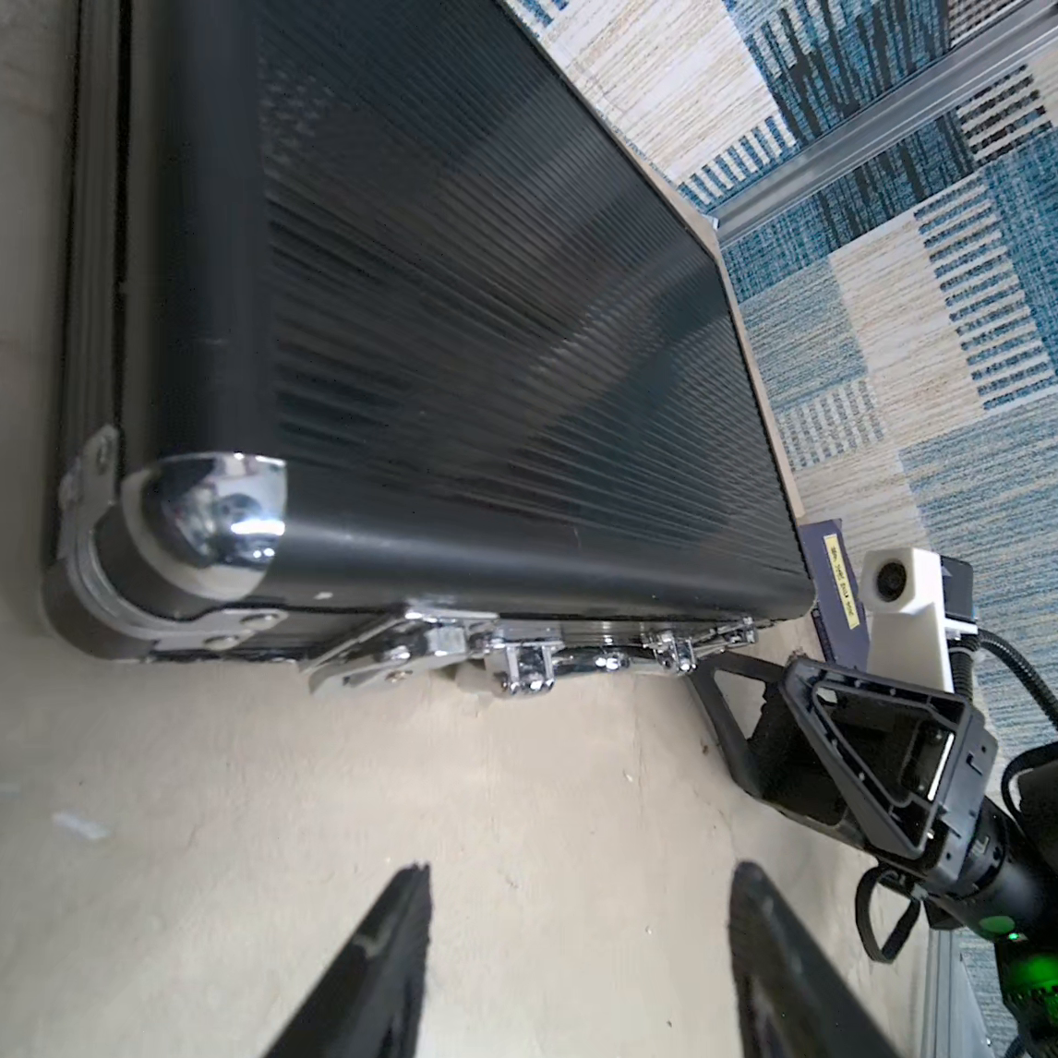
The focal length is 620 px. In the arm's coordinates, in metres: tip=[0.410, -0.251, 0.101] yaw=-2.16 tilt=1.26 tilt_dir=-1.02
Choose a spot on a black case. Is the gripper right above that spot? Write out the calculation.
Black case: pixel (411, 444)
Going straight down, the gripper lands at: (292, 914)
Offset right in the picture ≈ -0.031 m, after correcting for the viewing angle (in raw pixels, the point is right of the landing spot)
Offset up in the picture ≈ 0.072 m
Picture right, in the arm's axes = (cos(yaw), sin(yaw)) = (cos(-2.16), sin(-2.16)) = (-0.556, -0.831)
Picture up, in the arm's axes = (-sin(yaw), cos(yaw)) = (0.831, -0.556)
Move = offset right × picture right + offset up × picture up = -0.031 × (-0.556, -0.831) + 0.072 × (0.831, -0.556) = (0.077, -0.014) m
Goal = tip + move = (0.410, -0.251) + (0.077, -0.014) = (0.487, -0.265) m
Length of the move = √(0.077² + (-0.014)²) = 0.078 m
Lined up (within 0.02 m)? 0.078 ≥ 0.02, so no
